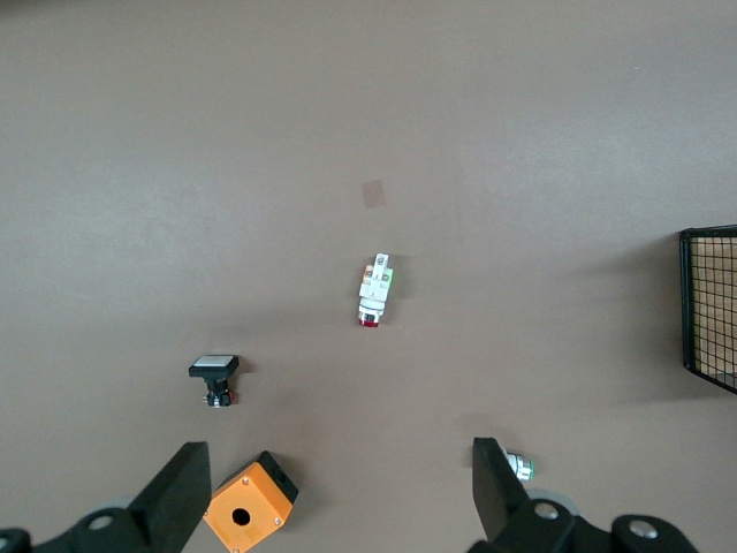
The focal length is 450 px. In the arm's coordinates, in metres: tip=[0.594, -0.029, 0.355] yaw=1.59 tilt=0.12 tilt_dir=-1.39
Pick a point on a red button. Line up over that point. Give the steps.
Red button: pixel (374, 294)
Spot straight below the gripper: (399, 300)
Offset right in the picture ≈ -0.026 m
Offset up in the picture ≈ 0.012 m
Picture right, in the arm's axes = (cos(yaw), sin(yaw)) = (cos(1.59), sin(1.59)) = (-0.019, 1.000)
Picture up, in the arm's axes = (-sin(yaw), cos(yaw)) = (-1.000, -0.019)
Move = offset right × picture right + offset up × picture up = -0.026 × (-0.019, 1.000) + 0.012 × (-1.000, -0.019) = (-0.012, -0.026) m
New position = tip + move = (0.594, -0.029) + (-0.012, -0.026) = (0.582, -0.055) m
Distance to move = √((-0.012)² + (-0.026)²) = 0.029 m
Already lined up (within 0.02 m)? 0.029 ≥ 0.02, so no
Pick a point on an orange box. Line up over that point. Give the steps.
Orange box: pixel (244, 507)
Spot straight below the gripper: (399, 300)
Offset right in the picture ≈ -0.177 m
Offset up in the picture ≈ -0.228 m
Picture right, in the arm's axes = (cos(yaw), sin(yaw)) = (cos(1.59), sin(1.59)) = (-0.019, 1.000)
Picture up, in the arm's axes = (-sin(yaw), cos(yaw)) = (-1.000, -0.019)
Move = offset right × picture right + offset up × picture up = -0.177 × (-0.019, 1.000) + (-0.228) × (-1.000, -0.019) = (0.231, -0.173) m
New position = tip + move = (0.594, -0.029) + (0.231, -0.173) = (0.825, -0.202) m
Distance to move = √(0.231² + (-0.173)²) = 0.289 m
Already lined up (within 0.02 m)? 0.289 ≥ 0.02, so no
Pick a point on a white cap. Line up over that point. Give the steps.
White cap: pixel (215, 373)
Spot straight below the gripper: (399, 300)
Offset right in the picture ≈ -0.217 m
Offset up in the picture ≈ -0.081 m
Picture right, in the arm's axes = (cos(yaw), sin(yaw)) = (cos(1.59), sin(1.59)) = (-0.019, 1.000)
Picture up, in the arm's axes = (-sin(yaw), cos(yaw)) = (-1.000, -0.019)
Move = offset right × picture right + offset up × picture up = -0.217 × (-0.019, 1.000) + (-0.081) × (-1.000, -0.019) = (0.085, -0.215) m
New position = tip + move = (0.594, -0.029) + (0.085, -0.215) = (0.679, -0.244) m
Distance to move = √(0.085² + (-0.215)²) = 0.231 m
Already lined up (within 0.02 m)? 0.231 ≥ 0.02, so no
